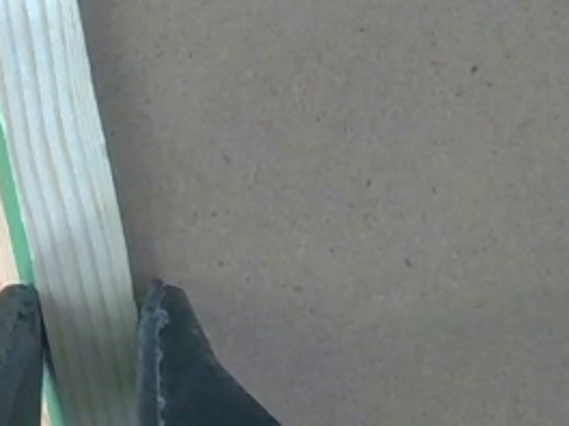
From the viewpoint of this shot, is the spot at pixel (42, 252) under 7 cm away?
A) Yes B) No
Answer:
B
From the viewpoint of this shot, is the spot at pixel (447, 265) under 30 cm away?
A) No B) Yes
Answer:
B
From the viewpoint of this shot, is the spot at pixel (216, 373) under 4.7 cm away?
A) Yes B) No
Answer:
B
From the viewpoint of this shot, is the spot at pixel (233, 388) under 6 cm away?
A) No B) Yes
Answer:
A
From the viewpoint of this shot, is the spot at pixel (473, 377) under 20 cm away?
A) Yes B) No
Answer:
A
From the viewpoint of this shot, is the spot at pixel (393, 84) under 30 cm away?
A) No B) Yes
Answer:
B
